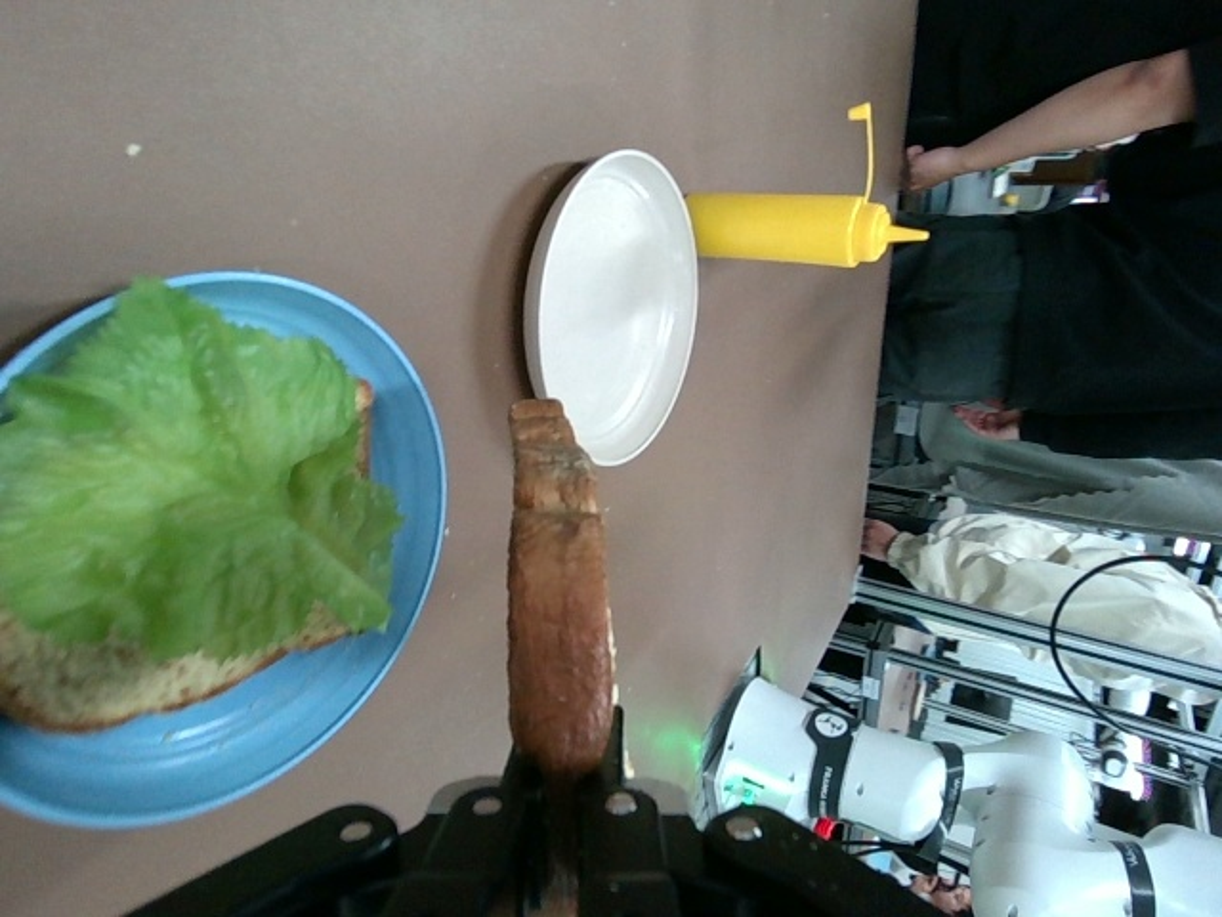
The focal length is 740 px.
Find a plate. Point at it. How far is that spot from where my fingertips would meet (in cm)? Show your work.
Where the fingertips would meet: pixel (570, 746), depth ≈ 16.4 cm
Plate: pixel (613, 262), depth ≈ 49.8 cm
Ahead = object depth - fingertip depth = 49.8 - 16.4 = 33.4 cm
Right of the fingertips ≈ 0.8 cm
Down from the fingertips ≈ -19.9 cm
Total distance = √(ahead² + right² + down²) = √(33.4² + 0.8² + (-19.9)²) = 38.9 cm
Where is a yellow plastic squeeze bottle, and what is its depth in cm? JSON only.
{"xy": [842, 230], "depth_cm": 51.3}
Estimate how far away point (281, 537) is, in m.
0.275
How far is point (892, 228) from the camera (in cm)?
52.3
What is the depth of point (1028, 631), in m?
1.451
